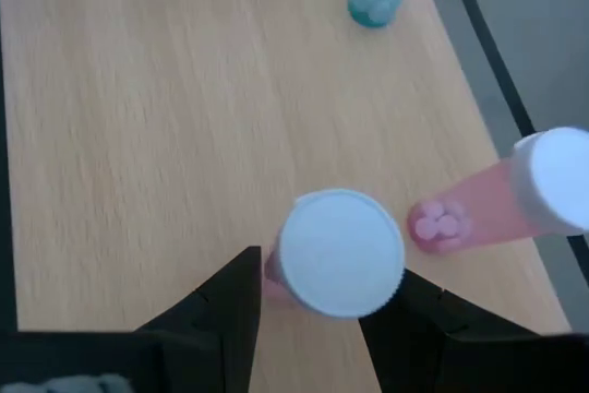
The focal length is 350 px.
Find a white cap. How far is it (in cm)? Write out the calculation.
Position in the image: (564, 162)
Opposite edges: (564, 128), (564, 234)
Span in pixels = 234 - 128 = 106 px
Actual span ≈ 2.7 cm
Distance from the camera = focal length * actual span / span in pixels = 350 * 2.7 / 106 = 8.9 cm
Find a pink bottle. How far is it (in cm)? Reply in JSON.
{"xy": [547, 191], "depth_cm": 8.2}
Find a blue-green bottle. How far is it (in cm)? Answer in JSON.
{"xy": [382, 15], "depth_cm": 15.8}
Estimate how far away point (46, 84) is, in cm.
13.7
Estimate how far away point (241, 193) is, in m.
0.136
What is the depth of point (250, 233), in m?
0.132
